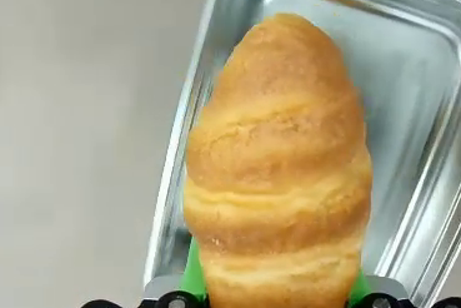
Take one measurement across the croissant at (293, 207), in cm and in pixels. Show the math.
Actual size: about 4.6 cm
Edges: (182, 198), (369, 214)
Size in the image = sqrt((369 - 182)^2 + (214 - 198)^2) = 188 px
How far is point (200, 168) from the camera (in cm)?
10.5
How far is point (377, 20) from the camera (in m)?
0.204
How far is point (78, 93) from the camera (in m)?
0.240
